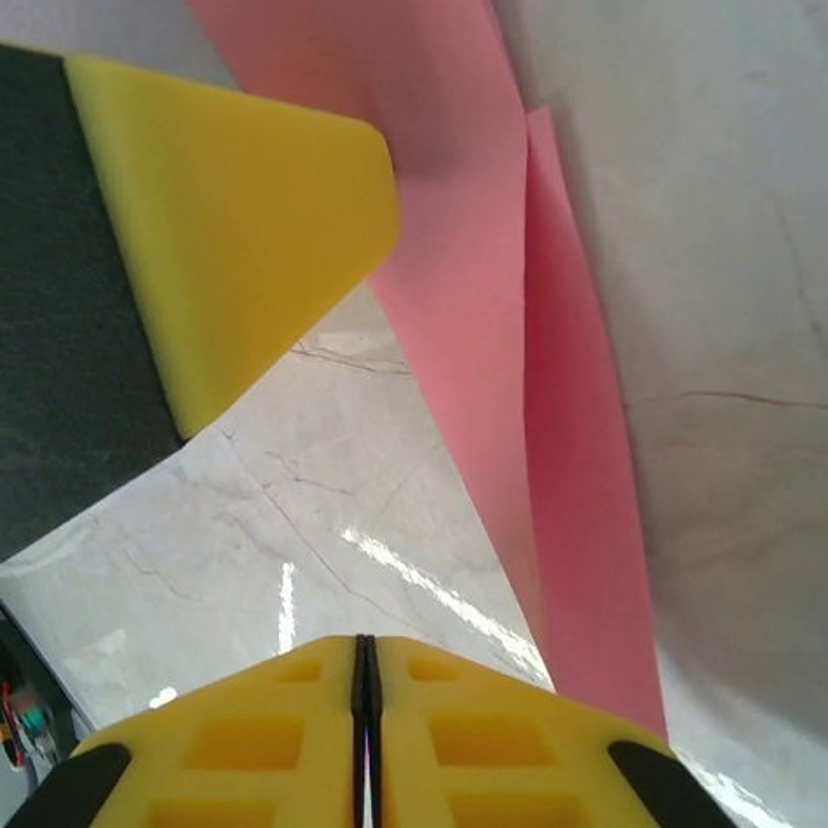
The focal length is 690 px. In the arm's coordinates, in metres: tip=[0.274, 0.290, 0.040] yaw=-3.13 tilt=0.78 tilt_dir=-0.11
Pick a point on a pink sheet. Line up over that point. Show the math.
Pink sheet: at (410, 61)
Spot straight below the gripper: (493, 575)
Error right in the image ~ -0.017 m
Error up in the image ~ 0.077 m
Image right, in the arm's axes = (cos(yaw), sin(yaw)) = (cos(-3.13), sin(-3.13)) = (-1.000, -0.012)
Image up, in the arm's axes = (-sin(yaw), cos(yaw)) = (0.012, -1.000)
Move = error right * image right + error up * image up = -0.017 * (-1.000, -0.012) + 0.077 * (0.012, -1.000) = (0.018, -0.077) m
Goal = tip + move = (0.274, 0.290) + (0.018, -0.077) = (0.292, 0.213) m
Length of the move = sqrt(0.018**2 + (-0.077)**2) = 0.079 m
Lined up already (within 0.02 m)? 0.079 >= 0.02, so no
